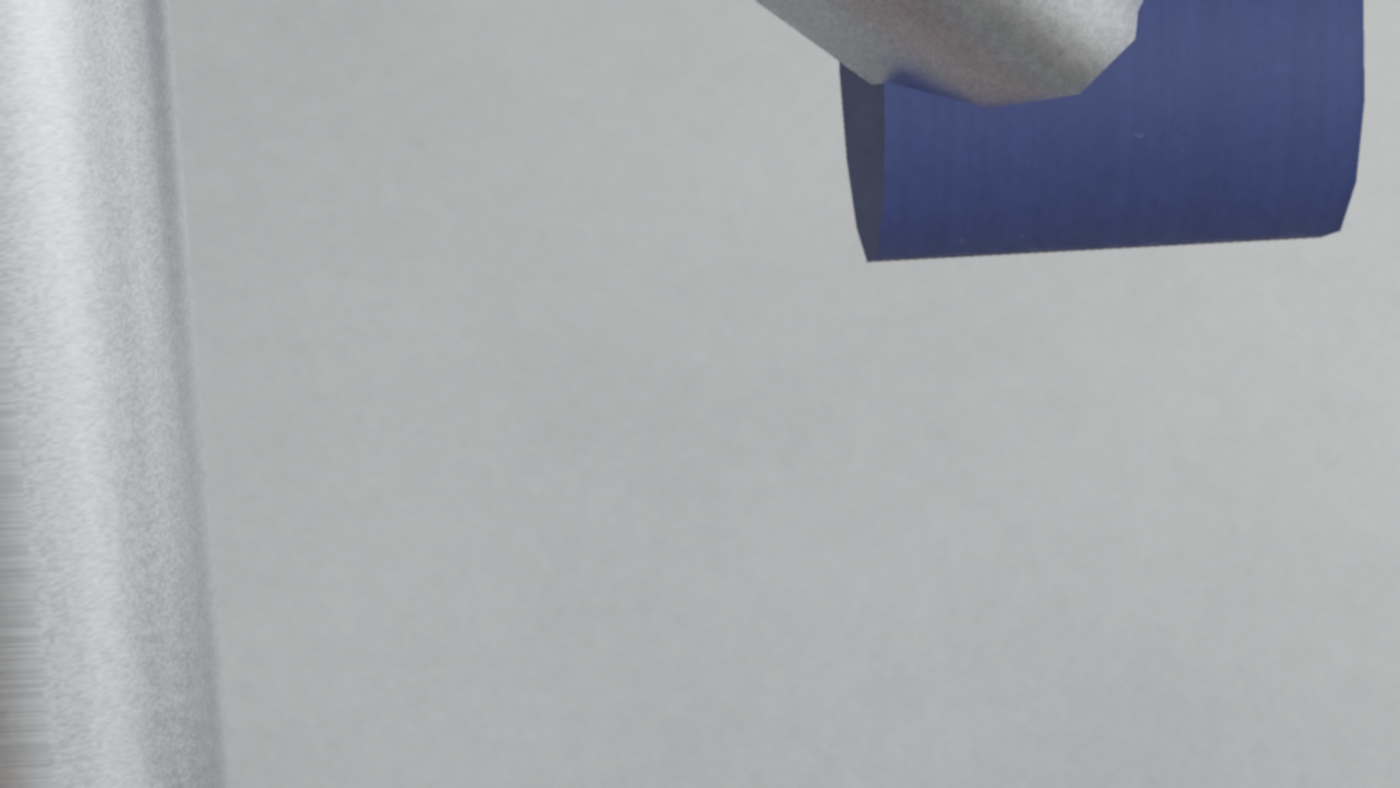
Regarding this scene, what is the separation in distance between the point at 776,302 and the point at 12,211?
0.411 meters

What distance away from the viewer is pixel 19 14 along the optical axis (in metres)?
0.446

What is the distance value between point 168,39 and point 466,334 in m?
0.382

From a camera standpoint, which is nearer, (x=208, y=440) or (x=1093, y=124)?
(x=1093, y=124)

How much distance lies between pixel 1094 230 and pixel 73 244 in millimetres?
176

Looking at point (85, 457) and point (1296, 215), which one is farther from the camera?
point (1296, 215)

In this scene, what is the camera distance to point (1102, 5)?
0.561 metres

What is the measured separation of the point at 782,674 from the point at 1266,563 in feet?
0.316

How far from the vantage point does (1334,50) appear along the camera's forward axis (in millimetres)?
570

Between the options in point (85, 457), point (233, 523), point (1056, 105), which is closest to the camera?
point (85, 457)

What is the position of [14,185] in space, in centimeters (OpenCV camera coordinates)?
(-7.3, -2.2, 45.3)

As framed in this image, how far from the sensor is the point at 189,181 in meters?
0.875

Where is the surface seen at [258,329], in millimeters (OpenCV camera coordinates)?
(-88, -13, 849)

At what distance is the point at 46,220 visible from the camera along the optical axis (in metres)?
0.456

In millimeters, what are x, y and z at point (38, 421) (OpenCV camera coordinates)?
(-72, 3, 464)

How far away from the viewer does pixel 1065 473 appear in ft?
2.712

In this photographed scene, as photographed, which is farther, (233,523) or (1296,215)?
(233,523)

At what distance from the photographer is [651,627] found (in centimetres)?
80.1

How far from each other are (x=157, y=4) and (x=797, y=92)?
1.440ft

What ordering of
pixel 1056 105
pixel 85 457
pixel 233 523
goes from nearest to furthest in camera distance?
1. pixel 85 457
2. pixel 1056 105
3. pixel 233 523

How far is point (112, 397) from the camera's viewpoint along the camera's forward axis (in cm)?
46.8

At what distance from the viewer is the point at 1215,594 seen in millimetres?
807

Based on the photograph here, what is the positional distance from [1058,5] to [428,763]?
0.270 m
